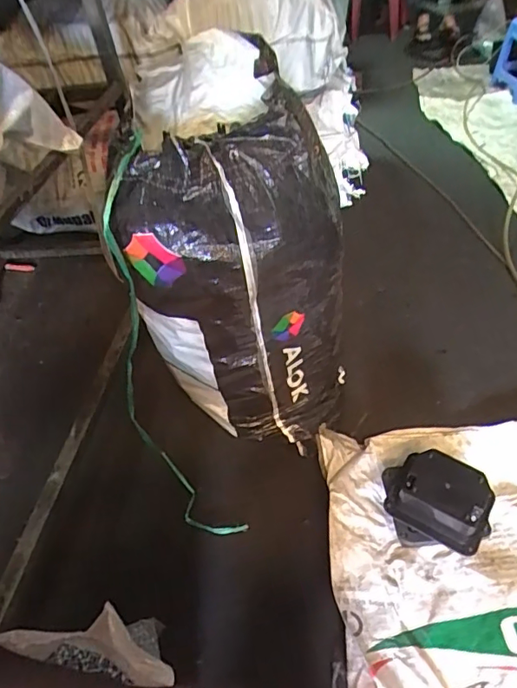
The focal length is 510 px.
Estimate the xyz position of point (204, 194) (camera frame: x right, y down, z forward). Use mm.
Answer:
(-63, -174, 591)

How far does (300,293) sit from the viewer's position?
0.755 metres

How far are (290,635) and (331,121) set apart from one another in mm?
1263

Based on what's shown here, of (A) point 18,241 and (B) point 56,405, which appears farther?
(A) point 18,241

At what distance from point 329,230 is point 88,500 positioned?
64.8cm

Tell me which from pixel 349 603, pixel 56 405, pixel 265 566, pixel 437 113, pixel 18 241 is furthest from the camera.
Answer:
pixel 437 113

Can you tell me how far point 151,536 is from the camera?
90.5cm

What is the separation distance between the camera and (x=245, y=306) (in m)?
0.718

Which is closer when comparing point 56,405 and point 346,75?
point 56,405

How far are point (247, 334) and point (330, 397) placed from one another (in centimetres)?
27.4

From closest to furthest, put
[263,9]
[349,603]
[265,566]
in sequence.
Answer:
[349,603]
[265,566]
[263,9]

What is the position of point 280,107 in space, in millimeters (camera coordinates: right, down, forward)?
(28, -300, 642)

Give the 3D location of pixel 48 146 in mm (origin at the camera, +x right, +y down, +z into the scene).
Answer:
(-361, -339, 869)

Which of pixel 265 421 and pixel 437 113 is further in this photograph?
pixel 437 113

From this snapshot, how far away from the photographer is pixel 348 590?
2.467 feet

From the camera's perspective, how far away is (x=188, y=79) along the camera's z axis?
0.859 meters

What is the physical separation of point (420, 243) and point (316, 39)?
61.3 cm

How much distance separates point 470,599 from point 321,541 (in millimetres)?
234

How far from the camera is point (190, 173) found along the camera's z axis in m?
0.583

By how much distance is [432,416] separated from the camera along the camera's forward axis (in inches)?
40.62

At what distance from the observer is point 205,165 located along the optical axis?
1.939ft

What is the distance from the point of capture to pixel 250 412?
2.893 ft

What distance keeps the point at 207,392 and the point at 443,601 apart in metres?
0.489
